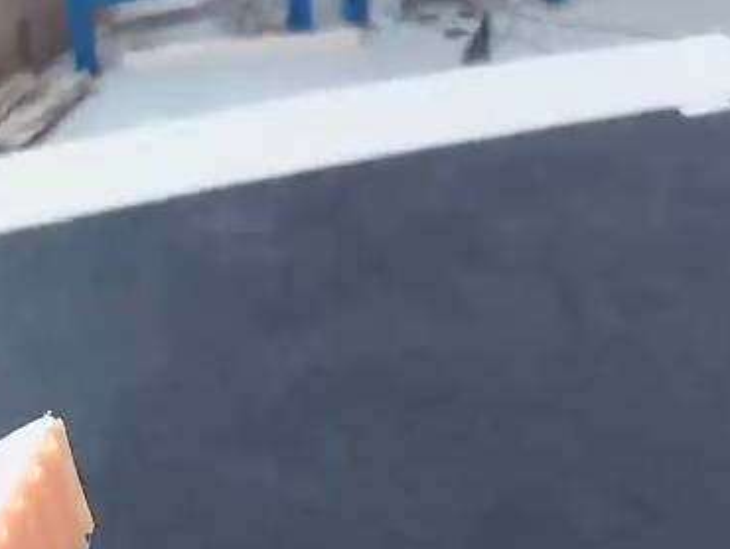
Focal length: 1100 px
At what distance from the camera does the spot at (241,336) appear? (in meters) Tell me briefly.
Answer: The distance between the lens and the spot at (241,336) is 0.771 m.
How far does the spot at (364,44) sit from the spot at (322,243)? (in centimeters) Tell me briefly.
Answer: The spot at (322,243) and the spot at (364,44) sit about 276.3 cm from each other.
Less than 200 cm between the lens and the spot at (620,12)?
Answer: No
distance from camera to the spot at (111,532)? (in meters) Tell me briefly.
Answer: The range from the camera to the spot at (111,532) is 0.611 m.
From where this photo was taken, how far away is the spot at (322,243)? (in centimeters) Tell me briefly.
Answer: Along the camera's viewing axis, the spot at (322,243) is 87.2 cm out.
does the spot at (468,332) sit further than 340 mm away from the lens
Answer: Yes
